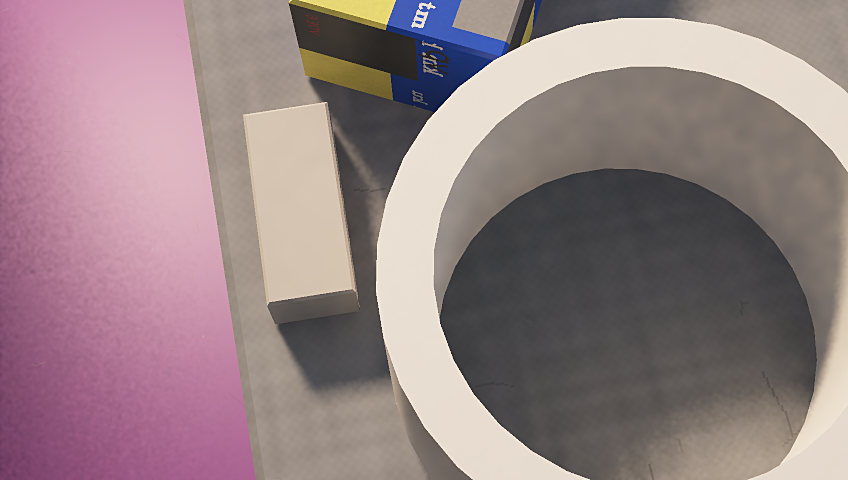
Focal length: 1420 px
farther from lens, the block seen at [300, 213] or pixel [34, 404] ... Pixel [34, 404]
pixel [306, 17] ↔ pixel [723, 190] distance ... 9.2 cm
depth reading for pixel [408, 437] ... 27.8 cm
sensor-to-pixel [426, 98] distance ... 29.7 cm
sensor-to-pixel [408, 444] distance ... 27.9 cm
